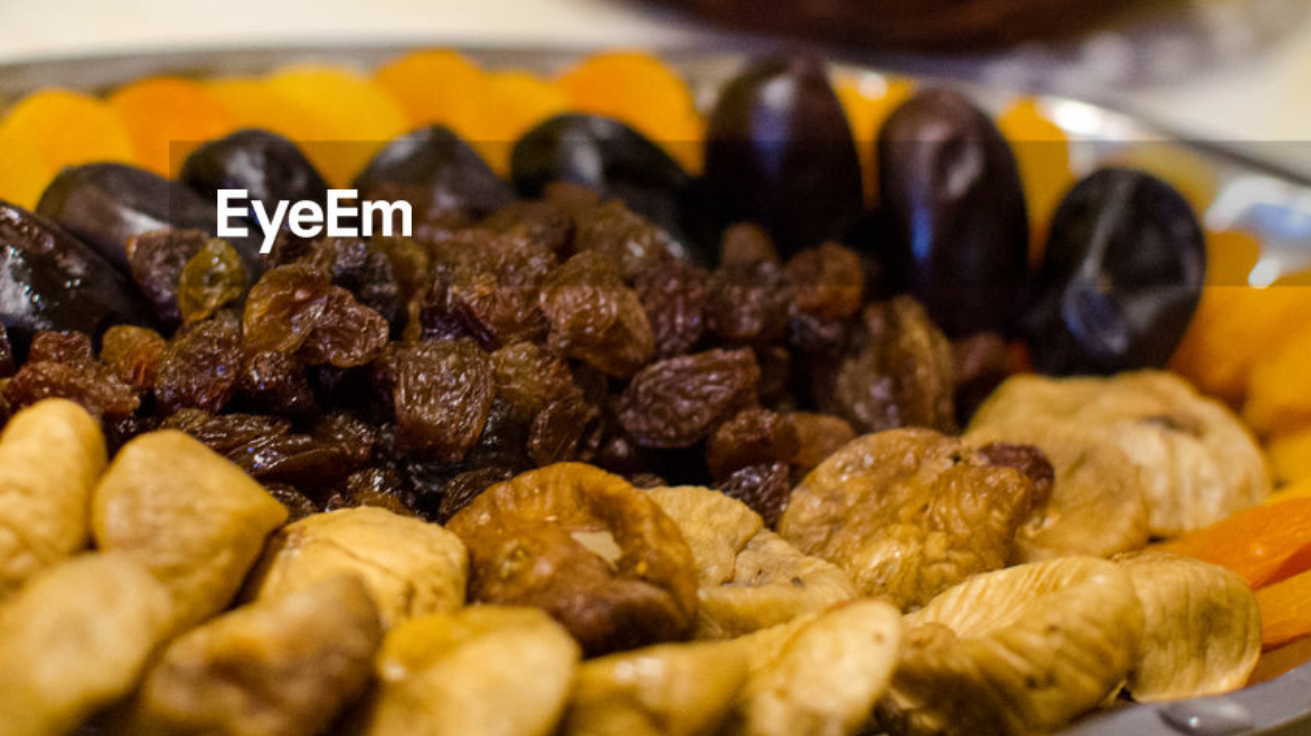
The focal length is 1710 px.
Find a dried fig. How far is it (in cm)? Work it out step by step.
Location: (1150, 433)
Endpoints: (999, 390), (1265, 482)
Size in the image = √((1265 − 999)² + (482 − 390)²) = 281 px
Actual size ≈ 4.4 cm
Depth = focal length × actual size ÷ size in the image = 1710 × 4.4 ÷ 281 = 26.8 cm
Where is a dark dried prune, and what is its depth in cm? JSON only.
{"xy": [6, 267], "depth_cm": 24.3}
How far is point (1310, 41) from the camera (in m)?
0.48
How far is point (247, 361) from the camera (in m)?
0.24
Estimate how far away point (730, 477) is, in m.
0.25
